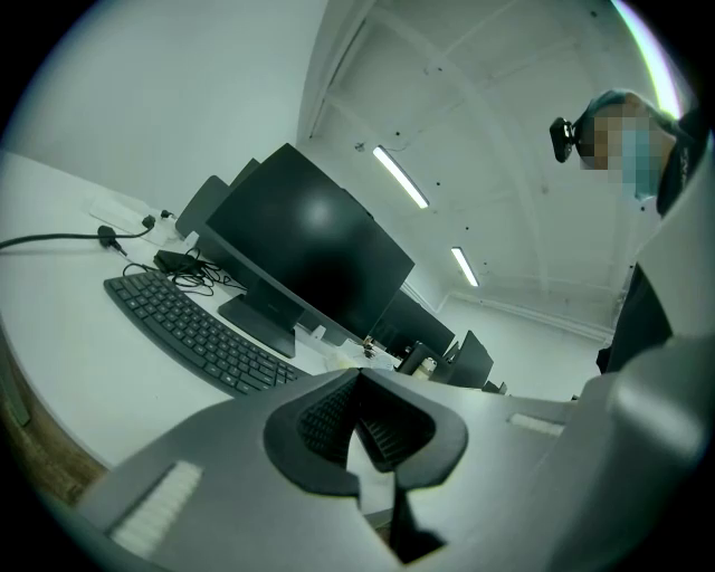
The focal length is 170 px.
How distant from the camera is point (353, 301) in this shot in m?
0.474

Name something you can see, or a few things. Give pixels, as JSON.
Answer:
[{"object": "keyboard", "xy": [190, 330]}]

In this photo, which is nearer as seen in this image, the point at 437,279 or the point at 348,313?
the point at 348,313

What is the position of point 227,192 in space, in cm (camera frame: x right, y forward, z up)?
(-45.3, 45.7, 31.9)

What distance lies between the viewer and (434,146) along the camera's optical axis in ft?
6.889

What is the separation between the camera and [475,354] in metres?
0.784

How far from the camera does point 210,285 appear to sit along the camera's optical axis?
0.375 metres

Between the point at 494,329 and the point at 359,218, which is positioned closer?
the point at 359,218

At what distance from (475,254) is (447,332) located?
3.217 meters

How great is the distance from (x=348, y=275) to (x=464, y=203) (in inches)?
128.56

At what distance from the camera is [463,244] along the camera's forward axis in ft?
11.283

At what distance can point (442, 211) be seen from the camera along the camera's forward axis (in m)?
3.104

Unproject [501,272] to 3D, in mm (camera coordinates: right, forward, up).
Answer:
(3302, 3192, 277)

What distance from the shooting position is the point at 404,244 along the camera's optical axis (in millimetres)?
4220

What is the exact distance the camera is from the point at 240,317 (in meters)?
0.347

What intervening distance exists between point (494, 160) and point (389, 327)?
8.893 feet

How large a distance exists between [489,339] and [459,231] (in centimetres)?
254.5

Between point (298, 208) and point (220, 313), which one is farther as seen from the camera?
point (298, 208)
